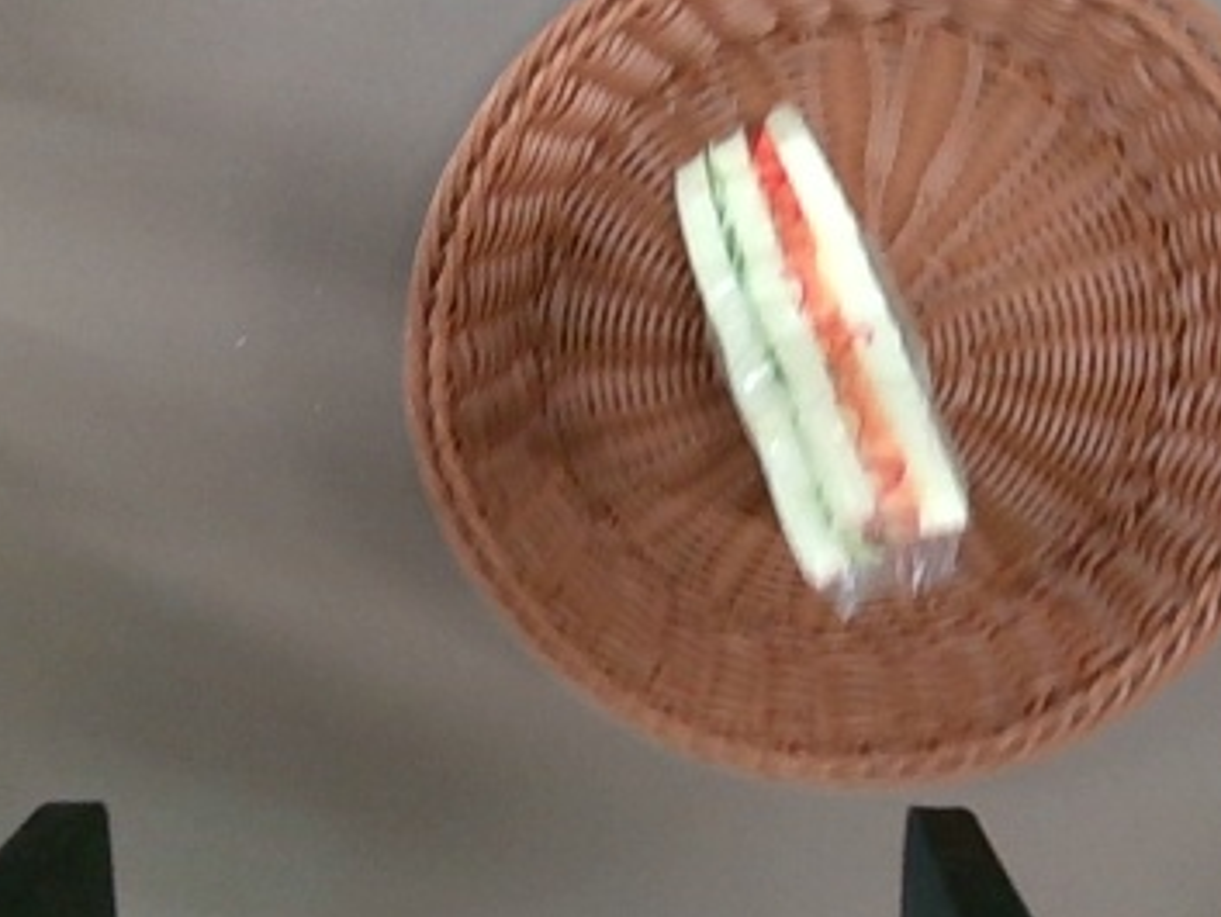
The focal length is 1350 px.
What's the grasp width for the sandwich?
5.3 cm
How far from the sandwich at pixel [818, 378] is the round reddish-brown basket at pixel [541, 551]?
13.6 cm
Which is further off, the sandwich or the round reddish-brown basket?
the round reddish-brown basket
